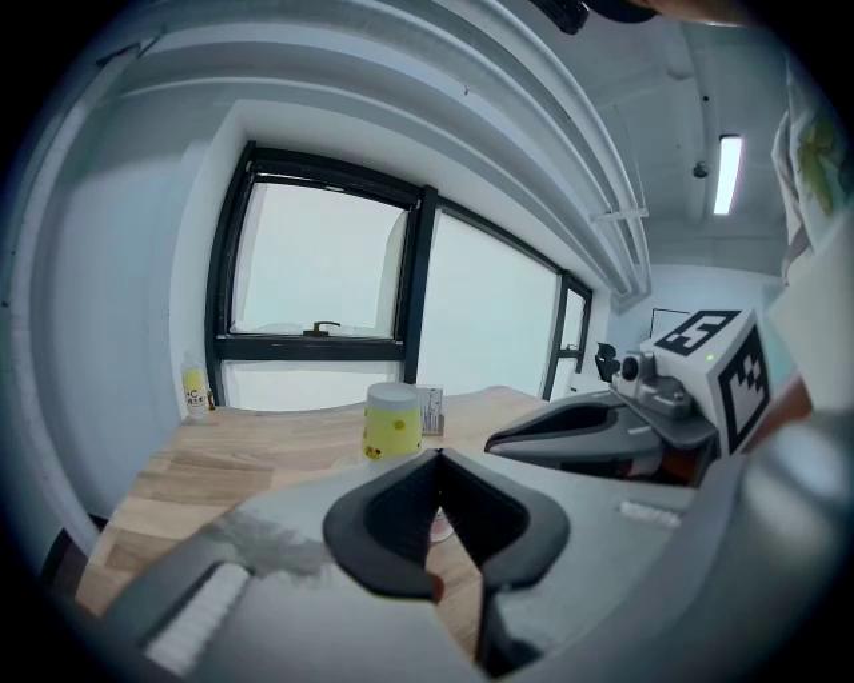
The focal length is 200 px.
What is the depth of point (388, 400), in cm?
17.9
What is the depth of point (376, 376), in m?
1.038
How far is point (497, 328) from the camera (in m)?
1.446
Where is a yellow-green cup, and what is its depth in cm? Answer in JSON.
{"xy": [392, 408], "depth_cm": 17.8}
